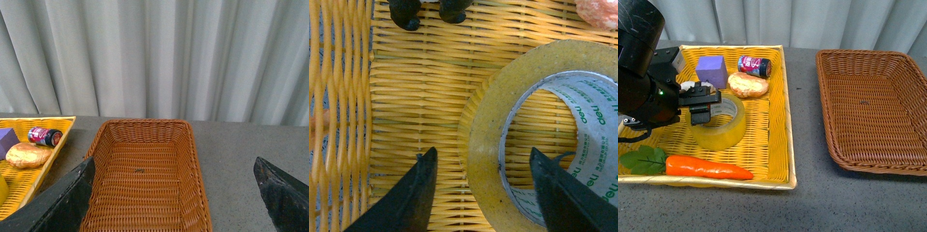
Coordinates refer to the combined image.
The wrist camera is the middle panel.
The distance of the tape at (485, 121) from pixel (385, 104) is about 76 millimetres.
In camera coordinates, the tape at (485, 121) has a depth of 88 millimetres.
Pixel (607, 8) and pixel (486, 12) differ in depth, and the closer of them is pixel (607, 8).
Comparing pixel (478, 163) with pixel (385, 104), the nearer to the camera is pixel (478, 163).
Pixel (532, 154) appears at a camera distance of 99 millimetres.
A straight line from pixel (583, 173) to pixel (579, 26) would be 109 millimetres long.
The segment joining pixel (607, 8) and pixel (486, 12) has a length of 73 millimetres.
